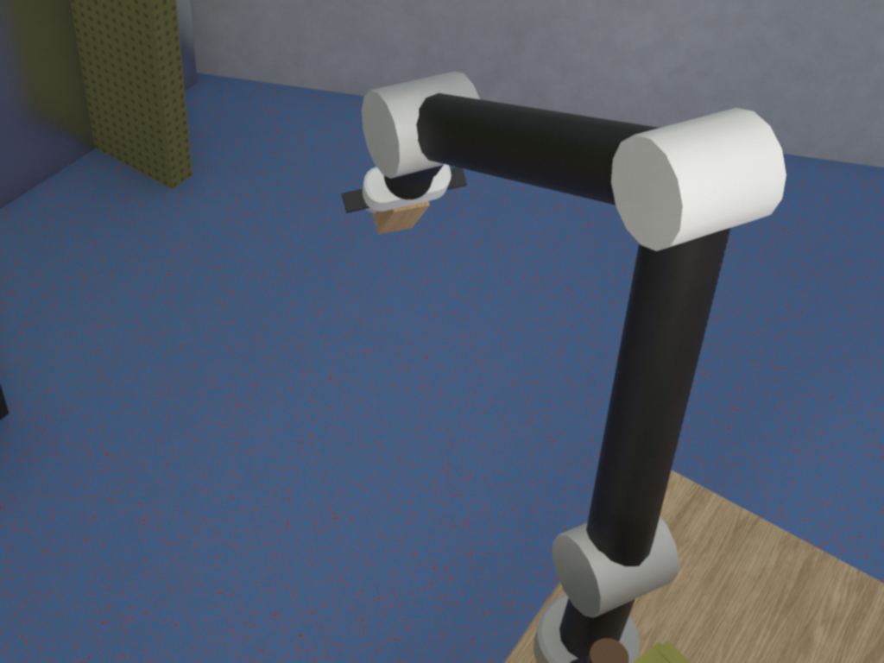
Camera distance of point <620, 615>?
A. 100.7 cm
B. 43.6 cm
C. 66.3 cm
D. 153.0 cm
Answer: A. 100.7 cm
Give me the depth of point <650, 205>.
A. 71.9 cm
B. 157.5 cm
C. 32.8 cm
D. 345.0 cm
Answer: A. 71.9 cm
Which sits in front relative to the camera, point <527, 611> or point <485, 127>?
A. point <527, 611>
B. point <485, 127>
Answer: B. point <485, 127>
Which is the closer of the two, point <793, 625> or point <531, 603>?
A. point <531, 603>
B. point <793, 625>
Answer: B. point <793, 625>
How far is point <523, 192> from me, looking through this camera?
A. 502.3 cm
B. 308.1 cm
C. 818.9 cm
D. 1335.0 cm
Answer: B. 308.1 cm
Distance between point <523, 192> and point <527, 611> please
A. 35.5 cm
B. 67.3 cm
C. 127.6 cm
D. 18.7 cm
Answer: C. 127.6 cm
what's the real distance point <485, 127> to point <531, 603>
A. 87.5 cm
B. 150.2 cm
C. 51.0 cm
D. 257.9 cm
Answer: B. 150.2 cm
